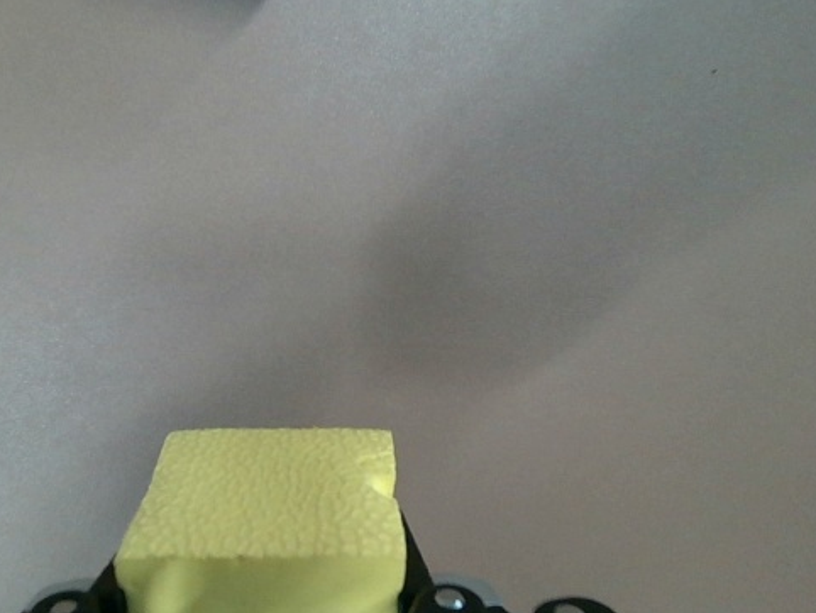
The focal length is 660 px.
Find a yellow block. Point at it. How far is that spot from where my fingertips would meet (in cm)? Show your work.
Where the fingertips would meet: pixel (273, 536), depth ≈ 16.4 cm
Yellow block: pixel (263, 561), depth ≈ 11.7 cm
Forward = object depth - fingertip depth = 11.7 - 16.4 = -4.7 cm
Right of the fingertips ≈ 0.1 cm
Down from the fingertips ≈ -1.2 cm
Straight-line distance = sqrt(forward^2 + right^2 + down^2) = sqrt((-4.7)^2 + 0.1^2 + (-1.2)^2) = 4.9 cm
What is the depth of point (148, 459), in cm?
29.3
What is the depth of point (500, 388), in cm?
27.8
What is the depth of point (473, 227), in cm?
26.2
